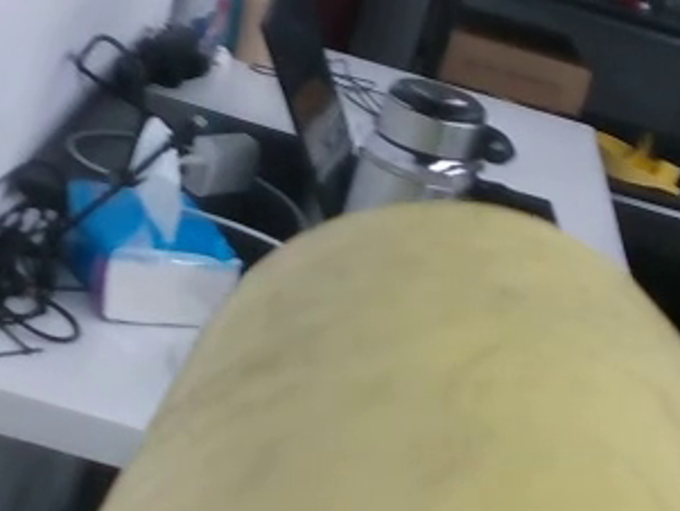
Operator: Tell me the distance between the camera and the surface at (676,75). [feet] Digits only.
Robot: 7.9
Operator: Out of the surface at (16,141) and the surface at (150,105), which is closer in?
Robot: surface at (16,141)
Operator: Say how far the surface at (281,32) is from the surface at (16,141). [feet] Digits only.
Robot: 0.8
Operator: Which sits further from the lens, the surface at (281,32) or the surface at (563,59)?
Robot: surface at (563,59)
